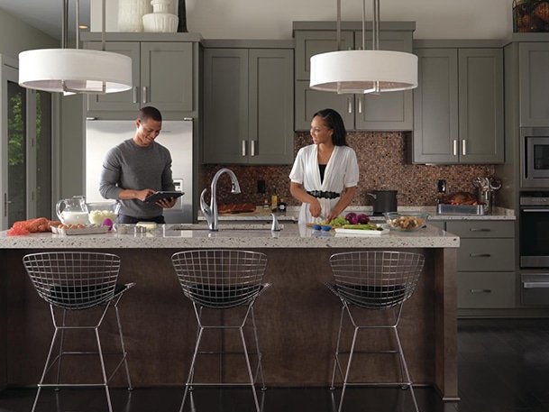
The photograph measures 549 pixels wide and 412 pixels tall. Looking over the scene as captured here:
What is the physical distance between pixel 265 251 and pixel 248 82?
2.60m

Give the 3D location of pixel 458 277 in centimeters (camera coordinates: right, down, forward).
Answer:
(158, 61, 615)

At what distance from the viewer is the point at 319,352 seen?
425 cm

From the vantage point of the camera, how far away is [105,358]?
4261 mm

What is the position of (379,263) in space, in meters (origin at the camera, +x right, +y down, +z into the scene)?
(0.61, 0.34, 4.17)

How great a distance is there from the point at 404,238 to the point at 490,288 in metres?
2.58

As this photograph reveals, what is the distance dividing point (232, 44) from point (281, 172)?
4.20 ft

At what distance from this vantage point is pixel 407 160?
6.81 metres

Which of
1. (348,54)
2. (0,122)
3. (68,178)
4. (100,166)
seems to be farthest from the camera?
(68,178)

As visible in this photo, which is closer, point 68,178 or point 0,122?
point 0,122

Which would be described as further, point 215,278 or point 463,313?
point 463,313

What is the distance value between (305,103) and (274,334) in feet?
8.92

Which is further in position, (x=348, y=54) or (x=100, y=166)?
(x=100, y=166)

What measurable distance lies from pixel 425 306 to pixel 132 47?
3.49 metres

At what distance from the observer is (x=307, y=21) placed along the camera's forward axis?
650cm

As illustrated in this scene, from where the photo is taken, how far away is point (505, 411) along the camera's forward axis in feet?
12.4

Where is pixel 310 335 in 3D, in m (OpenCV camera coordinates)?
(0.21, 0.77, 4.24)

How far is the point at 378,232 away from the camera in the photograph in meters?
4.01

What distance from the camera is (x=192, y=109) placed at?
6199 mm

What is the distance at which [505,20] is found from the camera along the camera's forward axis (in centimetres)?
665

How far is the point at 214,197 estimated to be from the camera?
440cm

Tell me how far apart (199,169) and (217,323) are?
2518 mm

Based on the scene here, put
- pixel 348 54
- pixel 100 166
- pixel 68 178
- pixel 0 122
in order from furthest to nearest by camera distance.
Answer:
pixel 68 178 → pixel 0 122 → pixel 100 166 → pixel 348 54
